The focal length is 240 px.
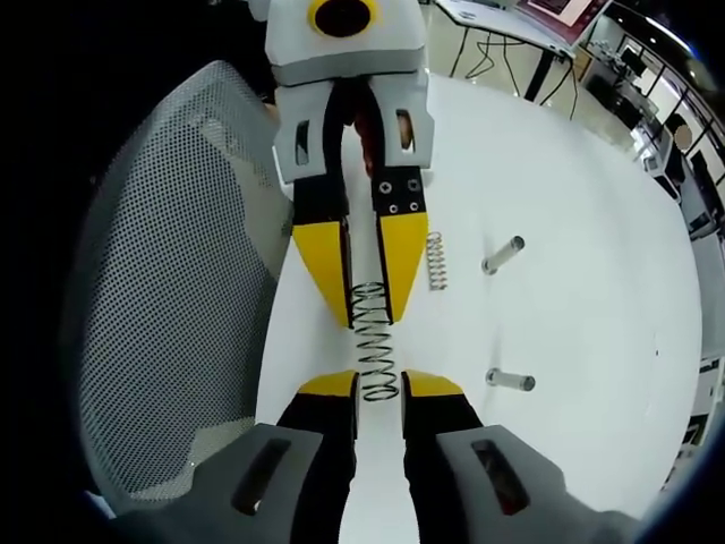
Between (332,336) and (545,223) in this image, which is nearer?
(332,336)

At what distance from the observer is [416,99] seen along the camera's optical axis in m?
0.100

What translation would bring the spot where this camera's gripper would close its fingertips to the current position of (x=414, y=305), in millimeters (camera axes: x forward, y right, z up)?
(80, 33, 29)

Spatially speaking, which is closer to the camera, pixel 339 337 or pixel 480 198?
pixel 339 337

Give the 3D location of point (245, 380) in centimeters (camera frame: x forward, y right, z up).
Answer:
(21.2, -13.6, -12.0)

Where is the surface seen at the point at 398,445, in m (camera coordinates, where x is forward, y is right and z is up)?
(0.163, 0.022, -0.152)

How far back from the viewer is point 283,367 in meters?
0.189

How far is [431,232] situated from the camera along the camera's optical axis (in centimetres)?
22.4

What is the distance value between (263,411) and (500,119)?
50.3 centimetres

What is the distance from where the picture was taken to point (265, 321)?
9.61 inches

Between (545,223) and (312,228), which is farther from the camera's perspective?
(545,223)

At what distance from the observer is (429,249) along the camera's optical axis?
0.720 ft

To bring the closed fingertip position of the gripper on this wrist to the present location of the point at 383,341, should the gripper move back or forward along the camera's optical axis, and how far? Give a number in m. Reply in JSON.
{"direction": "forward", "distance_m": 0.070}

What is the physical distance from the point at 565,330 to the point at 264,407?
31.2cm

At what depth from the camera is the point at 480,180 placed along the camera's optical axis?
25.1cm

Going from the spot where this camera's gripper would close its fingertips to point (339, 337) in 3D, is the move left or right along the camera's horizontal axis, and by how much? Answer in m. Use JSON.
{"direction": "left", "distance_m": 0.032}

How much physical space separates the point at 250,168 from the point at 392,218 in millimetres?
182

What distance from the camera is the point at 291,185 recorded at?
0.106 m

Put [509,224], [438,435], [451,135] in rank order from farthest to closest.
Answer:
[451,135] > [509,224] > [438,435]

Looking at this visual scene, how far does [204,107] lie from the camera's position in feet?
0.431

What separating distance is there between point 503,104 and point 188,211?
49.6cm

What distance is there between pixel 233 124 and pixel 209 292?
158mm

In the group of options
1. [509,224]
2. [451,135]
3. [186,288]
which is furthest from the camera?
[451,135]

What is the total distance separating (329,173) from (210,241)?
0.474 feet

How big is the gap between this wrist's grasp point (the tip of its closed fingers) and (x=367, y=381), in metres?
0.068

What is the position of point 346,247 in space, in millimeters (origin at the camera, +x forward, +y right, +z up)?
(108, -12, 9)

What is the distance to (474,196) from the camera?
0.243 metres
